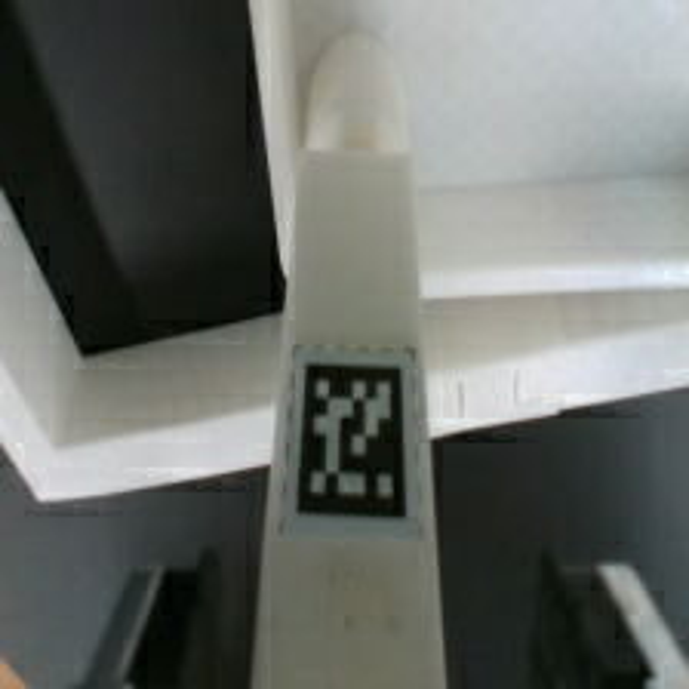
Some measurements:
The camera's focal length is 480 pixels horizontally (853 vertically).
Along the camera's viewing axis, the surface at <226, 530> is 286 millimetres out.
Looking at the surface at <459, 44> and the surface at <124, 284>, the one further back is the surface at <124, 284>.
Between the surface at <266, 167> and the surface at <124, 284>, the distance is 73 millimetres.
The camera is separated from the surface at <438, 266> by 167 millimetres.
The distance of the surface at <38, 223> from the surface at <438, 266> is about 157 millimetres.
